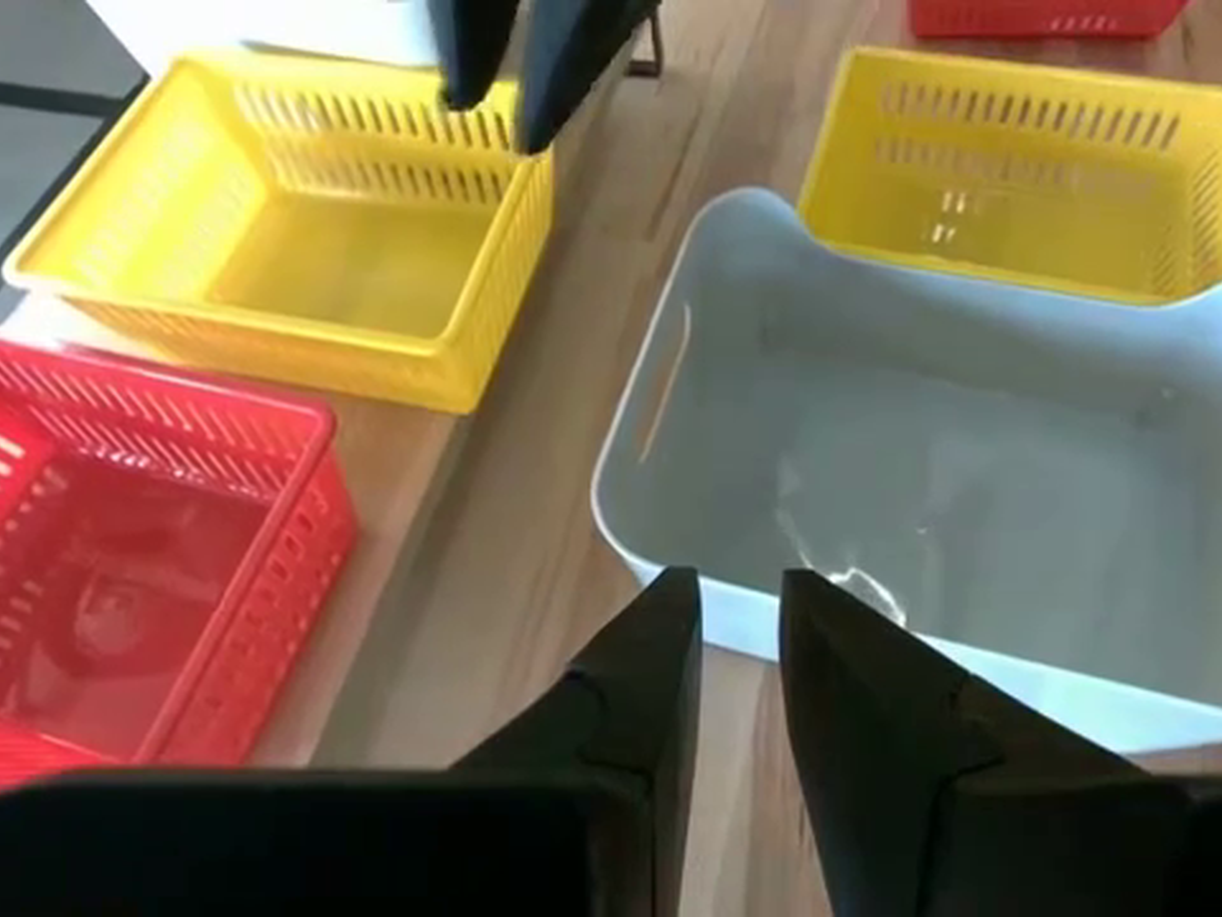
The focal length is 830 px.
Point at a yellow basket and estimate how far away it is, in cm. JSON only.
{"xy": [296, 227], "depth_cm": 37.8}
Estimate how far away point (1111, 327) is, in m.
0.276
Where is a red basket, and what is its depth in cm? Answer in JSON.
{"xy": [108, 523], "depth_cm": 30.9}
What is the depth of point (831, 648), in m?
0.081
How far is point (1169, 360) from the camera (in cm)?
27.6
